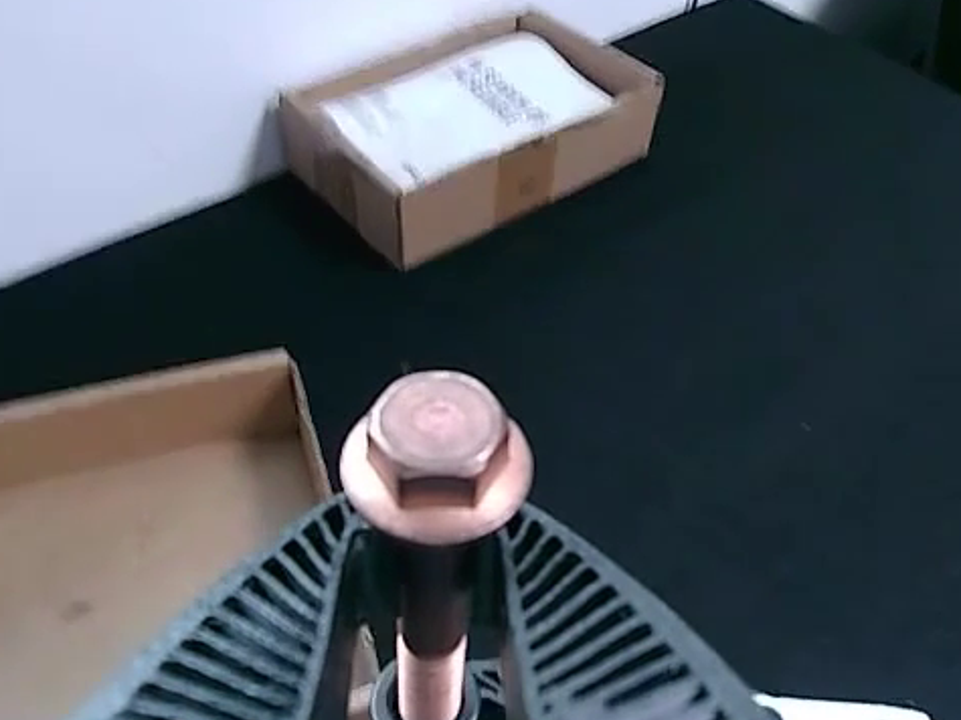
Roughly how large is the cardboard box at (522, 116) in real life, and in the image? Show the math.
Physical size ≈ 20.2 cm
Endpoints: (316, 191), (653, 69)
Apparent size = √((653 - 316)² + (191 - 69)²) = 358 px
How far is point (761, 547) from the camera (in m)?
0.378
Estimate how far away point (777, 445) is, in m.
0.416
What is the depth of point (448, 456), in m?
0.106
